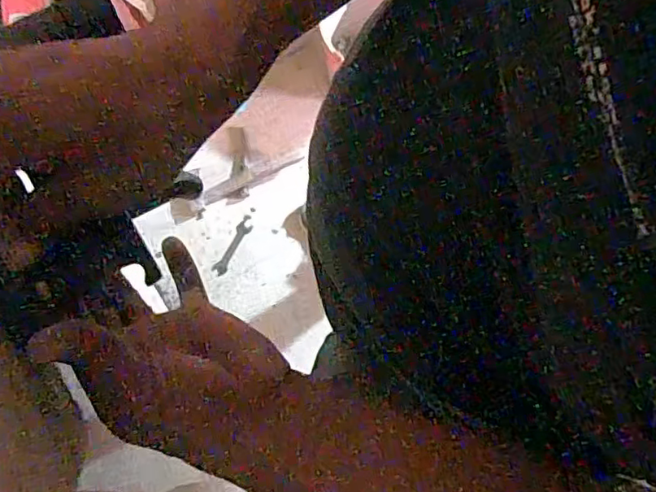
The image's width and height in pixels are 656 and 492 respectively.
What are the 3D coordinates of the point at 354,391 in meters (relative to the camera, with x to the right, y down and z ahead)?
(0.015, 0.087, 0.356)

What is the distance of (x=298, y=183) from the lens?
144.5cm

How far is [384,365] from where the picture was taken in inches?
14.30

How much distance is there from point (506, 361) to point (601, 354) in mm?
48

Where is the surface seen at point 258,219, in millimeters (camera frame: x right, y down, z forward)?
(-171, -65, 1429)

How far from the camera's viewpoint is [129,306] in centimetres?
36.2

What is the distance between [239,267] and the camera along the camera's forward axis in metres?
1.39

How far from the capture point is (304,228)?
1435 millimetres

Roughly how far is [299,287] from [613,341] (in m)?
1.08

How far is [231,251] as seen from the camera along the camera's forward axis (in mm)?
1403

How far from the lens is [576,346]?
342 millimetres

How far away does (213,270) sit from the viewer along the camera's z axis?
4.522 feet

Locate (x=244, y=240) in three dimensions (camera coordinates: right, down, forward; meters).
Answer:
(-0.205, -0.014, 1.416)

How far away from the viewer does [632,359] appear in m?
0.33
